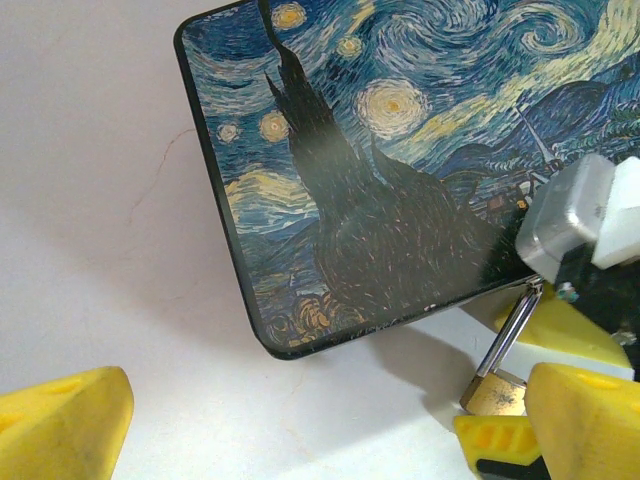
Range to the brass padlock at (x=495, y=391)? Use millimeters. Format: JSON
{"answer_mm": 200}
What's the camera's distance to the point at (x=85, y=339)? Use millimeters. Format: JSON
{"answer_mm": 245}
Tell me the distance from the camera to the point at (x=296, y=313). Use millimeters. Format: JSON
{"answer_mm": 155}
